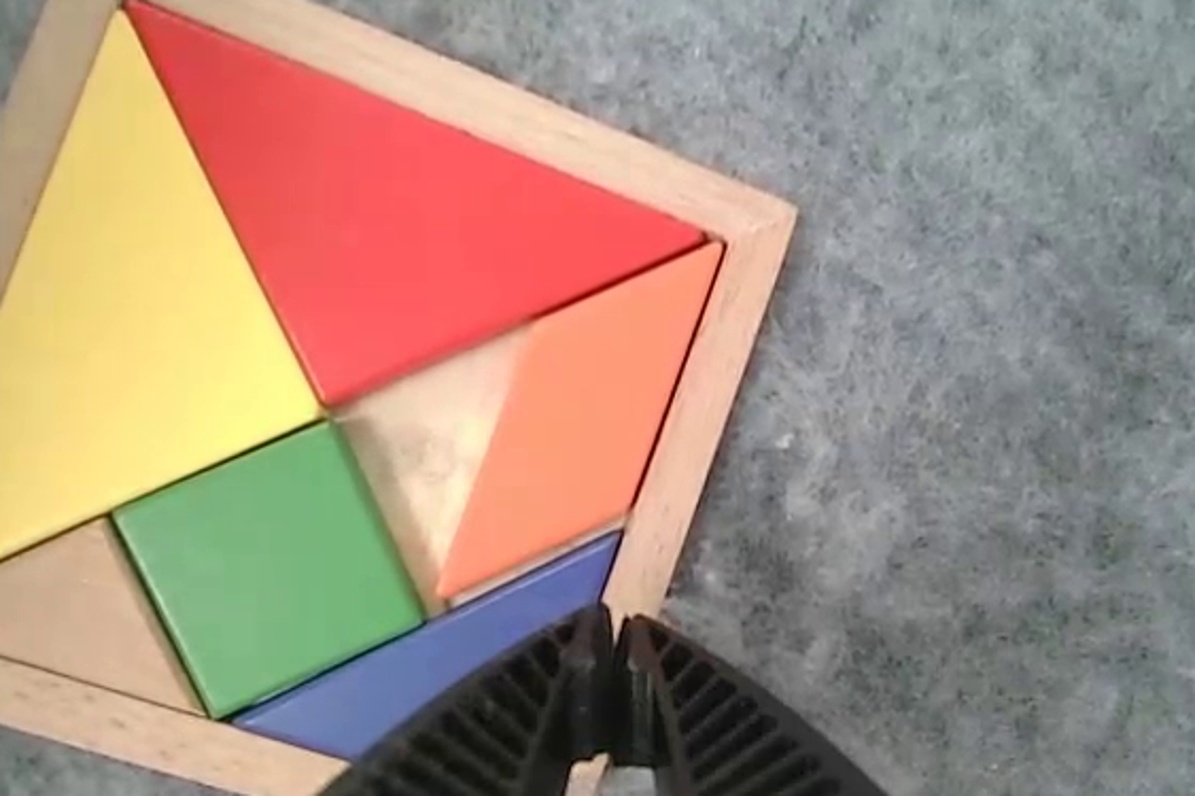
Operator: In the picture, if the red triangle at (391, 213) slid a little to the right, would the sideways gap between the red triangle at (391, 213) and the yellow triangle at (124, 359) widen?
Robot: Yes
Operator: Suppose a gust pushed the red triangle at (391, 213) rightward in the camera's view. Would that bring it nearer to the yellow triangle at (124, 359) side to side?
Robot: No
